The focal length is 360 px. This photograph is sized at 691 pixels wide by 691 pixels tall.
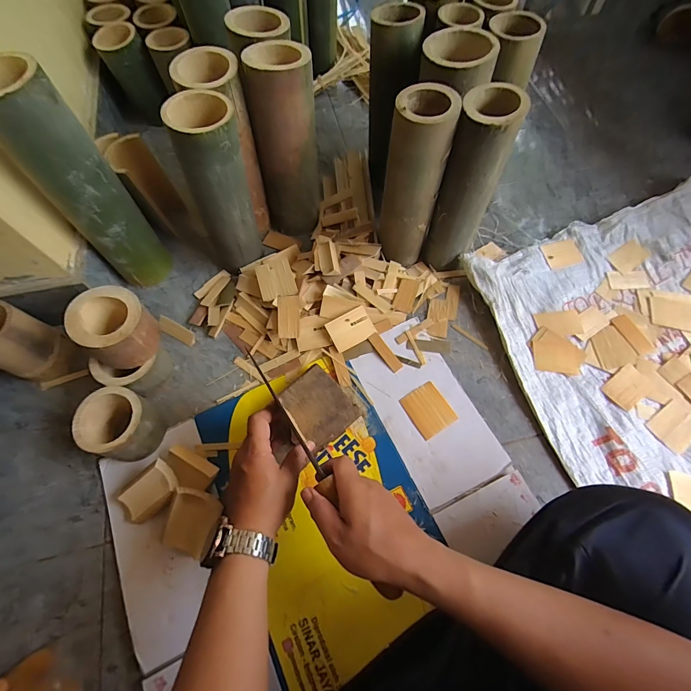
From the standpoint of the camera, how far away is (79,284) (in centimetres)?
55.0

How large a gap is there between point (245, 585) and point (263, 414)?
0.548 ft

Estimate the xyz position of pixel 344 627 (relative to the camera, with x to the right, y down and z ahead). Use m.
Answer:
(-0.001, 0.351, 0.445)

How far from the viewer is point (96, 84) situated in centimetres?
75.6

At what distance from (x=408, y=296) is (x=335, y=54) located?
27.06 inches

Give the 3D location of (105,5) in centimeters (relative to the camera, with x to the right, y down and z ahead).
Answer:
(-51.2, -72.7, 76.7)

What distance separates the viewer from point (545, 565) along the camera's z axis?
0.35 metres

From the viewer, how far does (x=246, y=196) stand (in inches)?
21.15

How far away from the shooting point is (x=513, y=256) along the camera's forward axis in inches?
26.34

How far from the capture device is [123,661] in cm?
43.2

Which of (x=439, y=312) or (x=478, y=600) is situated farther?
(x=439, y=312)

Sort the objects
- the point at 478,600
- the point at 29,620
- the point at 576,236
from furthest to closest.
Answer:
the point at 576,236
the point at 29,620
the point at 478,600

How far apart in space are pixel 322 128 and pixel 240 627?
0.93 m

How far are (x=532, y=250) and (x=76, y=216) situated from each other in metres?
0.75

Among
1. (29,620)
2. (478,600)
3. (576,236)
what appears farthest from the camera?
(576,236)

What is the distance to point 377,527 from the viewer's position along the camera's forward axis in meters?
0.33

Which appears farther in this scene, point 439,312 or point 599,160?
point 599,160

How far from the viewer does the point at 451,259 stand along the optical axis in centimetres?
63.4

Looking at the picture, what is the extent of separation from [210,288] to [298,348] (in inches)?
8.17

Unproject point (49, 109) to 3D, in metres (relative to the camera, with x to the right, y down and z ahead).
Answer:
(-0.335, -0.267, 0.405)

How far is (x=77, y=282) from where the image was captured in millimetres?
549

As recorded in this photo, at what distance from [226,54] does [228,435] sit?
1.749 feet

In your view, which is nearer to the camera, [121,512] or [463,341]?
[121,512]
